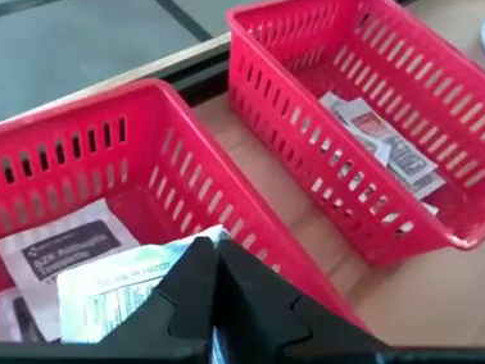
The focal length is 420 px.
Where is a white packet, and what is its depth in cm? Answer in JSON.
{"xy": [86, 236], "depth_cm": 17.5}
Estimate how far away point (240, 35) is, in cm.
20.9
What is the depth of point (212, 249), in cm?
9.9
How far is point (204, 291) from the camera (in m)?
0.075
